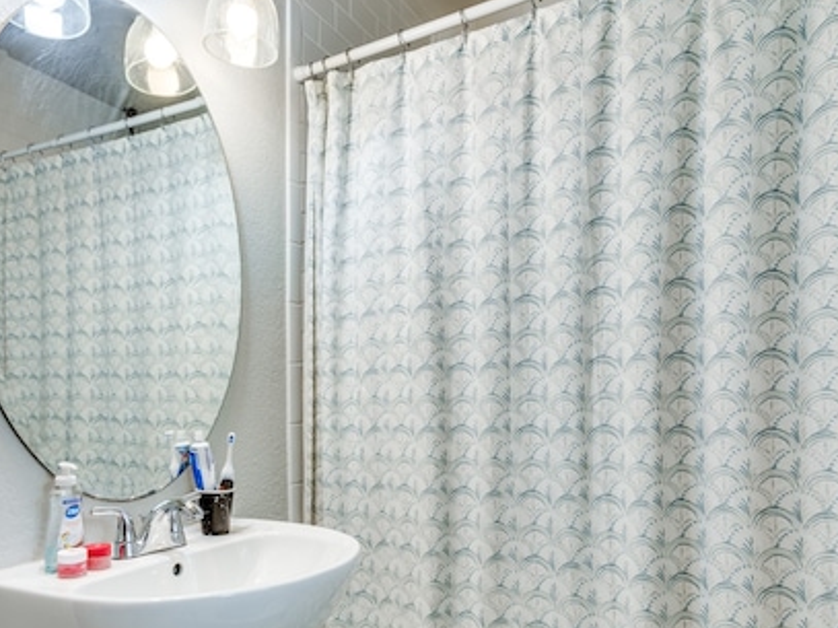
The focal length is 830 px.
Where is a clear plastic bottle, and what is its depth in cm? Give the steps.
Pixel: (62, 515)
Edges: (52, 573), (71, 464)
Span in pixels = √((71 − 52)² + (573 − 464)²) = 111 px
Physical span ≈ 14.8 cm
Distance from the camera = focal length × physical span / span in pixels = 830 × 14.8 / 111 = 110.7 cm
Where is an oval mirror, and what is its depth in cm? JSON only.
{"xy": [95, 239], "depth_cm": 123.4}
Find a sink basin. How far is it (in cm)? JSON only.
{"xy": [169, 610], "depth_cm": 95.6}
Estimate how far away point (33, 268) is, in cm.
114.9
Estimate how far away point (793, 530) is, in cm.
116.7
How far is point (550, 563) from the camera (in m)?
1.36
